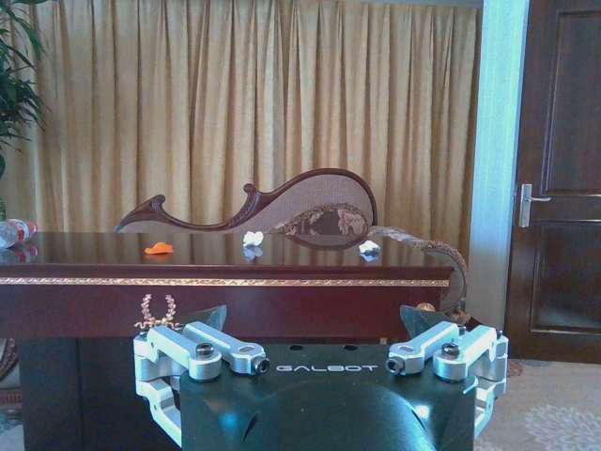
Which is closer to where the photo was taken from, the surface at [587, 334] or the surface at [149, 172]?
The surface at [587, 334].
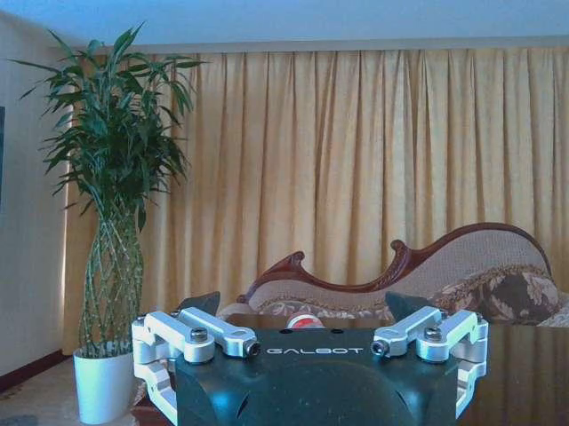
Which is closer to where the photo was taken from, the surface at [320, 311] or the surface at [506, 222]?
The surface at [320, 311].
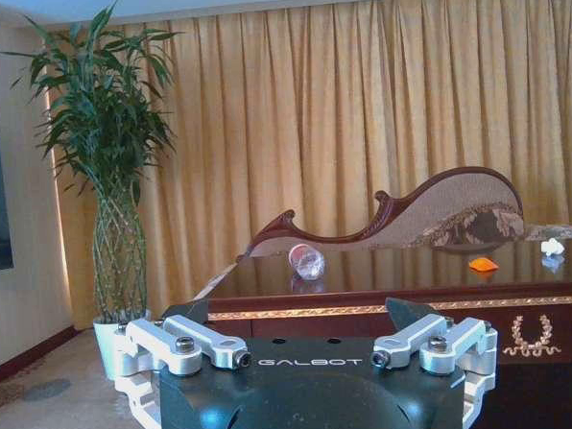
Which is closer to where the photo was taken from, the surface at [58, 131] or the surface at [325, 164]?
The surface at [58, 131].
